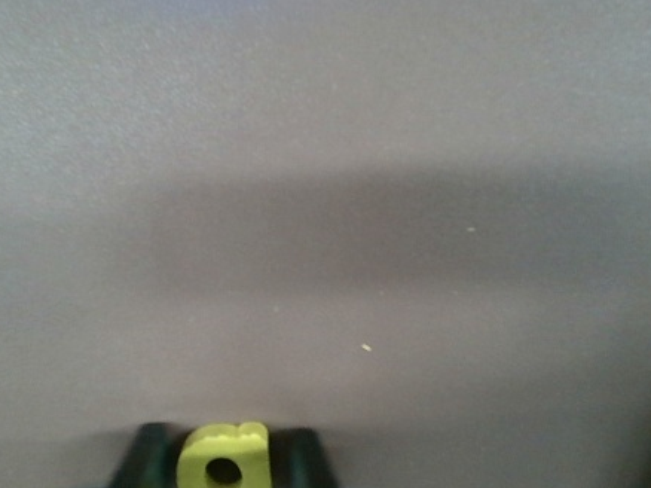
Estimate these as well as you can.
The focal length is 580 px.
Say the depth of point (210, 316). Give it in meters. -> 0.147m
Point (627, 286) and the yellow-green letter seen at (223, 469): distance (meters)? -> 0.115m
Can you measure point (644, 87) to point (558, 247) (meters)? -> 0.043m
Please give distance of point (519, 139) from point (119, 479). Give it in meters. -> 0.124m
